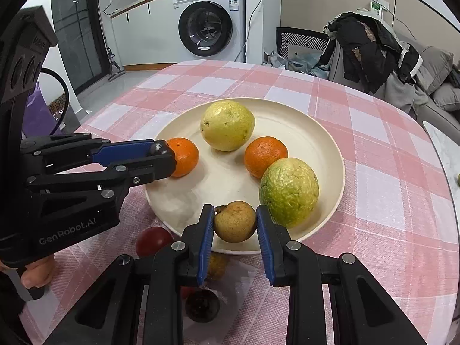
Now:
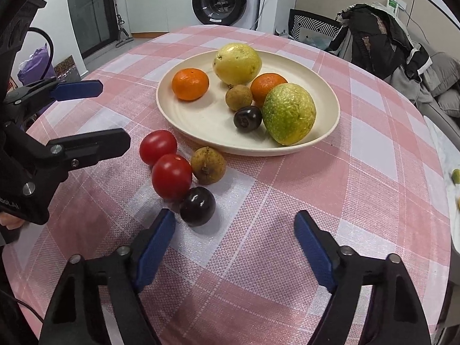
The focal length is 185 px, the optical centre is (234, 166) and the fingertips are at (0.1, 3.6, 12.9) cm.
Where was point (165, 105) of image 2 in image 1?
[152, 194]
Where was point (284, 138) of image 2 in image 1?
[285, 226]
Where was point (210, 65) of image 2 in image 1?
[199, 127]
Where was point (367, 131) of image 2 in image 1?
[373, 178]
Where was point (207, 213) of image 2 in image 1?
[211, 314]
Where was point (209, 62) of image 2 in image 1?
[198, 119]
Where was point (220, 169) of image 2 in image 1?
[221, 271]
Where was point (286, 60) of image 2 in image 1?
[280, 106]
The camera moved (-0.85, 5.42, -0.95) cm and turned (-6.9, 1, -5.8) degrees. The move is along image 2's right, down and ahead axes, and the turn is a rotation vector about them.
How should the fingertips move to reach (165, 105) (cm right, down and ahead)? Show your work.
Same point in image 1: (152, 194)
Lens distortion: too large to triangulate
Estimated depth ≈ 16.7 cm
Right of the camera ≈ -6.8 cm
Down from the camera ≈ -6.1 cm
From the fingertips = (right, down, depth) - fingertips = (-6.8, -6.1, 16.7) - (0.1, 3.6, 12.9) = (-6.9, -9.7, 3.8) cm
Would the fingertips close on that exact spot? no
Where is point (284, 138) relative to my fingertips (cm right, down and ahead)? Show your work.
Same point in image 1: (285, 226)
Lens distortion: small
With the camera's turn undone = (285, 226) rotated by (6.9, -1, 5.8) degrees = (275, 206)
Parallax in y = 206 - 138 = 68 px
Pixels from centre = 206 - 166 = 40 px
Depth = (focal length × move down - pixels from centre × move ahead) / parallax = (185 × 5.42 - 40 × (-0.95)) / 68 = (1002.7 - (-38)) / 68 = 1040.7 / 68 = 15.3 cm
Right of the camera ≈ 4.3 cm
Down from the camera ≈ -2.4 cm
From the fingertips = (right, down, depth) - fingertips = (4.3, -2.4, 15.3) - (0.1, 3.6, 12.9) = (4.2, -6.0, 2.4) cm
Would the fingertips close on that exact spot? no
